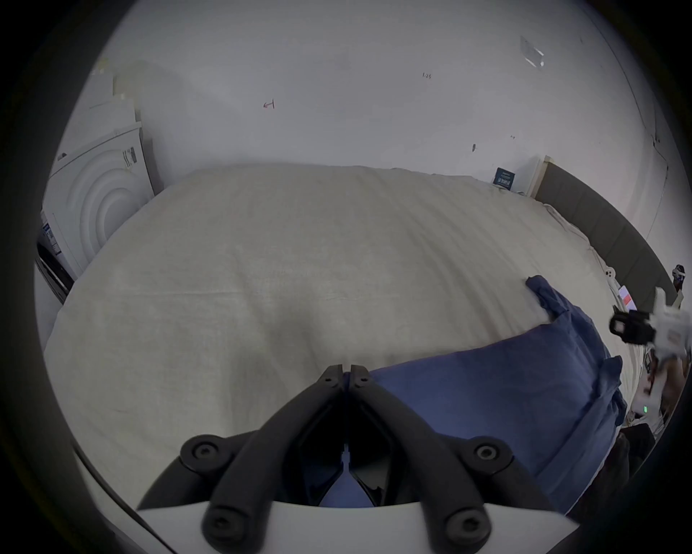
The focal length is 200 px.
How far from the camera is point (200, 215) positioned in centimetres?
38.1

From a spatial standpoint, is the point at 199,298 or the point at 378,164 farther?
the point at 378,164

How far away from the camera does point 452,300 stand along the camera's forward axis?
26.6cm

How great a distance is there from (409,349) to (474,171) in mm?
1115

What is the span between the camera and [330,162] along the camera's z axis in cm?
80.0

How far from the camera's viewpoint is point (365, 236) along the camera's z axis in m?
0.356

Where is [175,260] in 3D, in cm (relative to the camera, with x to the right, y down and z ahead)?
(-29.7, -3.0, 27.3)

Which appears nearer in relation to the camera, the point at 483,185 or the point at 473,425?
the point at 473,425

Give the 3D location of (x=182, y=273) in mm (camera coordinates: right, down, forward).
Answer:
(-258, -6, 255)

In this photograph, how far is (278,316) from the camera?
22.7 centimetres

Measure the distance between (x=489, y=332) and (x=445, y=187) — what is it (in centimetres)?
60.5

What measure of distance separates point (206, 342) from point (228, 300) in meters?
0.062

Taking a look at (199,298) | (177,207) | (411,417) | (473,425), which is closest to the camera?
(411,417)

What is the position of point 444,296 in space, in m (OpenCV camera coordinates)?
(0.140, 0.026, 0.271)

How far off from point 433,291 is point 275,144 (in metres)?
0.837

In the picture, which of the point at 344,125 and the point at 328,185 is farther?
the point at 344,125

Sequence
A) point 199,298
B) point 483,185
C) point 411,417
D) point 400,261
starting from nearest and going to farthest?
1. point 411,417
2. point 199,298
3. point 400,261
4. point 483,185

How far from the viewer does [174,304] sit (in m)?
0.217

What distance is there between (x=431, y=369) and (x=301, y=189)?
19.61 inches

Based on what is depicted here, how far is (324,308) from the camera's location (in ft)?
0.794

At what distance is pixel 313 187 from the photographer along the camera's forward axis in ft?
1.701

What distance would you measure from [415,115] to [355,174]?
437mm

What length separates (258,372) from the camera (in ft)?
0.589
